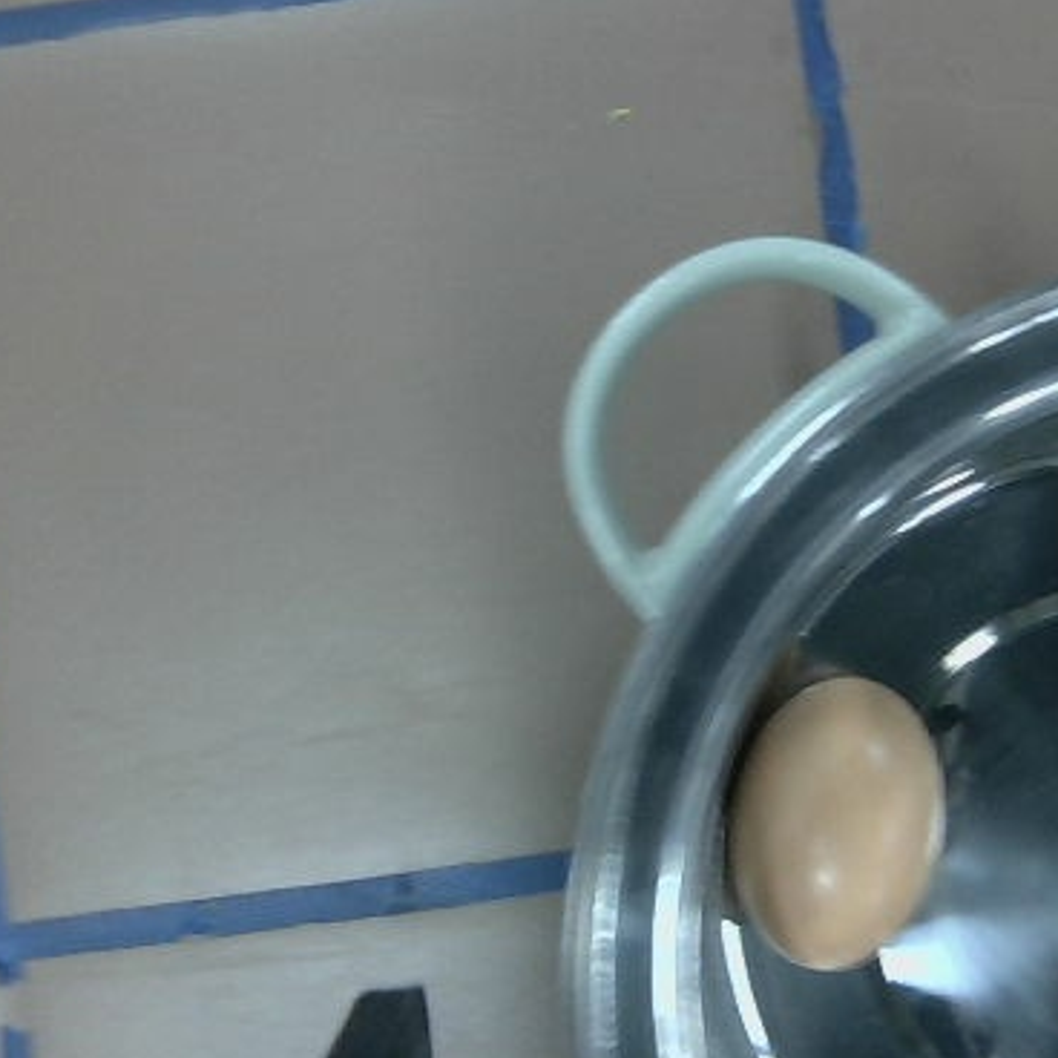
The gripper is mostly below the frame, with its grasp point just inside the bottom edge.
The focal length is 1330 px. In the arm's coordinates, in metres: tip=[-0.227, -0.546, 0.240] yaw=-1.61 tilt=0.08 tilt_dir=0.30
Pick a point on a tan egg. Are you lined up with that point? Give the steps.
Tan egg: pixel (835, 803)
Going straight down, the gripper lands at: (780, 798)
Error right in the image ≈ 0.012 m
Error up in the image ≈ -0.002 m
Image right, in the arm's axes = (cos(yaw), sin(yaw)) = (cos(-1.61), sin(-1.61)) = (-0.039, -0.999)
Image up, in the arm's axes = (-sin(yaw), cos(yaw)) = (0.999, -0.039)
Move = error right · image right + error up · image up = 0.012 · (-0.039, -0.999) + (-0.002) · (0.999, -0.039) = (-0.002, -0.012) m
Target = tip + move = (-0.227, -0.546) + (-0.002, -0.012) = (-0.229, -0.558) m
Distance to move = √((-0.002)² + (-0.012)²) = 0.012 m
Lined up (within 0.02 m)? 0.012 < 0.02, so yes
